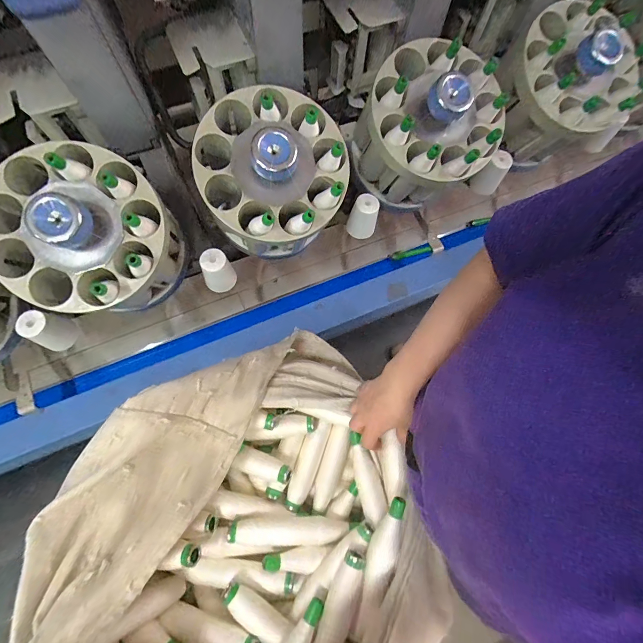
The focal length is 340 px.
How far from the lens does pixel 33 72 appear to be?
578 millimetres

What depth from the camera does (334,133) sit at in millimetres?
571

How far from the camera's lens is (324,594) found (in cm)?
44.2

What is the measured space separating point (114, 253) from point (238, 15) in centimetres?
47.7

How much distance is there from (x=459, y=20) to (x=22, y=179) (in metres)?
0.89

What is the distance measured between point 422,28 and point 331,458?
0.92m

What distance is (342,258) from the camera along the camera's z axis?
1.19 meters

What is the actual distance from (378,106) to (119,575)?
2.444 ft

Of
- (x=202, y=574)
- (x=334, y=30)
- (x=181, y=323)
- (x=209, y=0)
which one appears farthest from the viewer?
(x=181, y=323)

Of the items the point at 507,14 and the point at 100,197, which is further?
the point at 507,14

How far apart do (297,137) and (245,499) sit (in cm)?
57.7

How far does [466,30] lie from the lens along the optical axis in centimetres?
76.6

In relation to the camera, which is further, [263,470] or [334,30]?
[334,30]

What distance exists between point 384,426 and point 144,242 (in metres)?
0.45

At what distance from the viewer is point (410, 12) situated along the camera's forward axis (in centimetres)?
70.8

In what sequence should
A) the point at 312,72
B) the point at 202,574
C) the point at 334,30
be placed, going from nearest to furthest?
the point at 202,574, the point at 334,30, the point at 312,72

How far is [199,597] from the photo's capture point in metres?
0.48

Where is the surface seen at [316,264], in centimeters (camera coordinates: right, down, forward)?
(-1.7, -19.5, 116.5)

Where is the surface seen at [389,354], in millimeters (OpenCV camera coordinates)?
(249, 122, 1241)

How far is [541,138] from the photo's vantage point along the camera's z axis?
0.70 meters

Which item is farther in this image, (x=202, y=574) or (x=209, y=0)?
(x=209, y=0)

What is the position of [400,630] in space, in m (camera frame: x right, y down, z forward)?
(0.093, 0.364, 0.399)

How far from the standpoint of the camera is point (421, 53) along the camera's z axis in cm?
59.4
